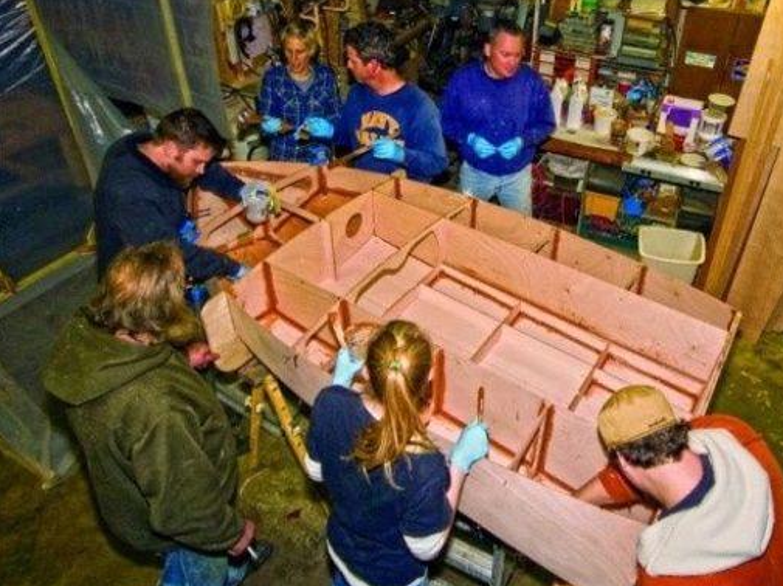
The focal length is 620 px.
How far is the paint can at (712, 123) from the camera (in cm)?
541.4
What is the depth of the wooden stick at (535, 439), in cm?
286.7
